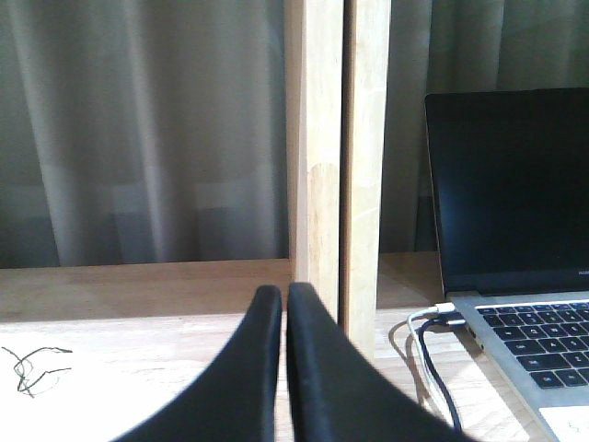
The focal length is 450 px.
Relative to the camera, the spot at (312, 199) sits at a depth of 0.249m.
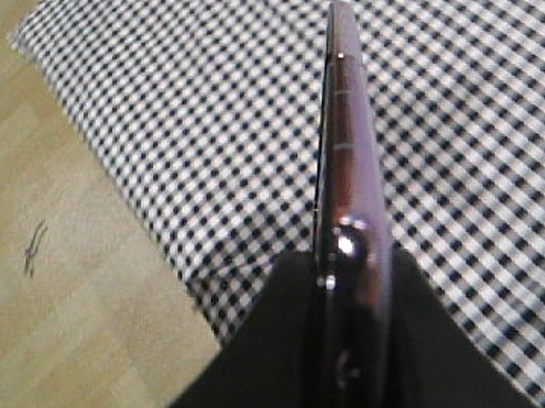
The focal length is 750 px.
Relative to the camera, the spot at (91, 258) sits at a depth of 1.654m.
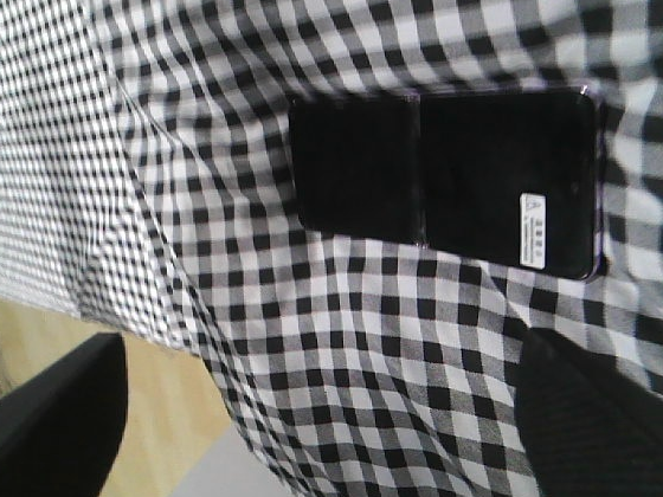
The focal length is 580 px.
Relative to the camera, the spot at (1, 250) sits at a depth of 0.976m.
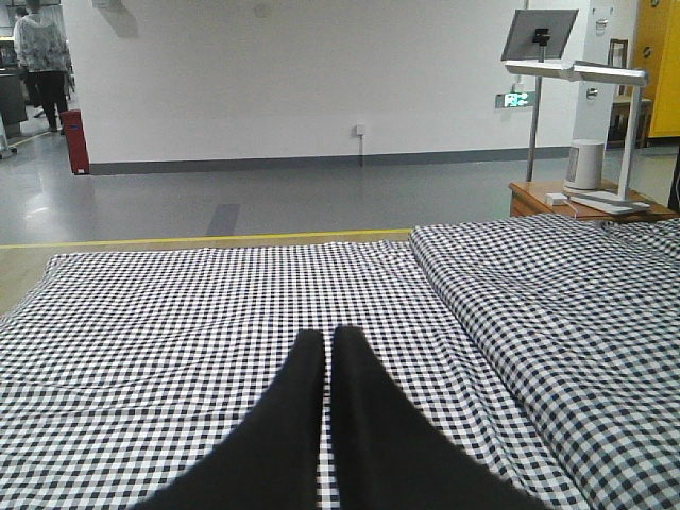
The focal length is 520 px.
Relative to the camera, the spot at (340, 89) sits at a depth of 4.628m.
